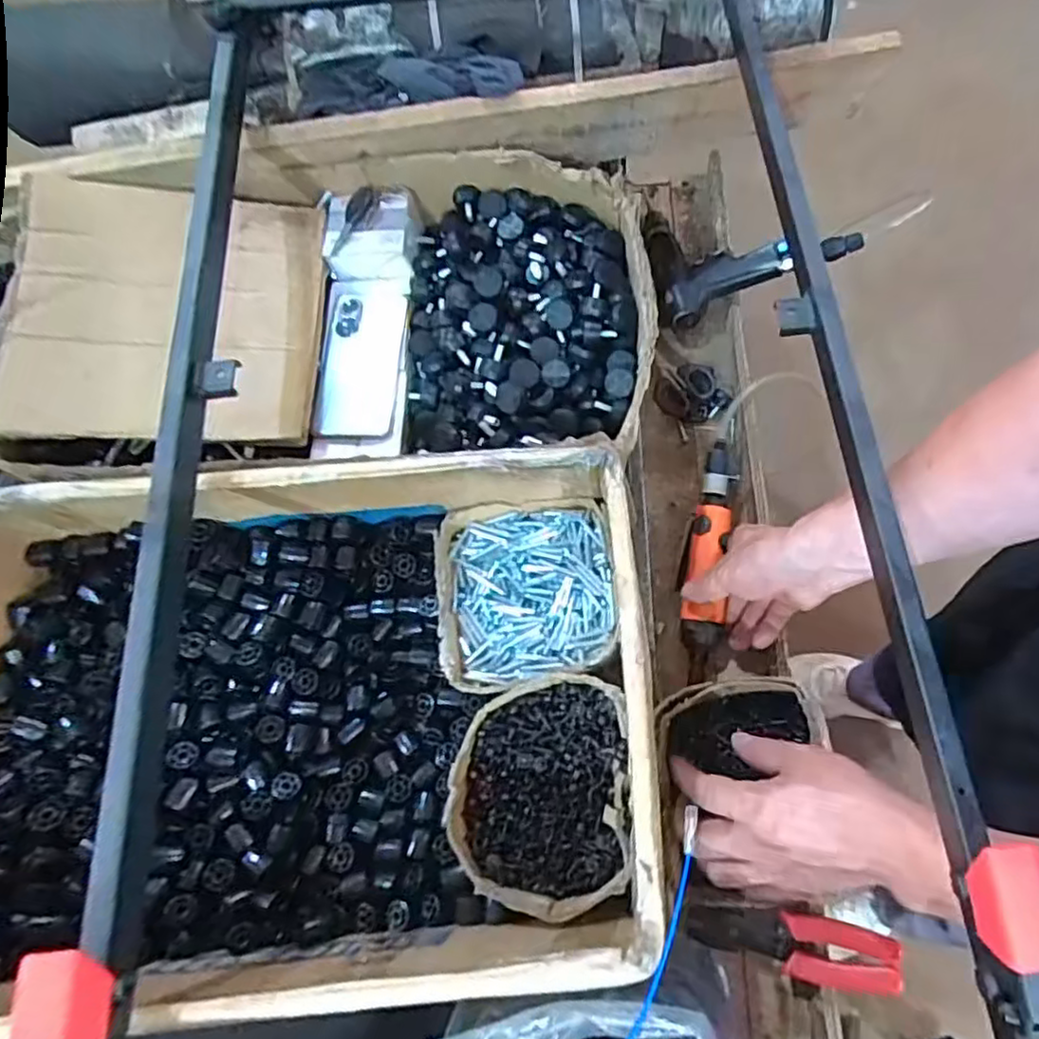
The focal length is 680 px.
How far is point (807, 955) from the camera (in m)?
0.54
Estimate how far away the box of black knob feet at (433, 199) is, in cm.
65.5
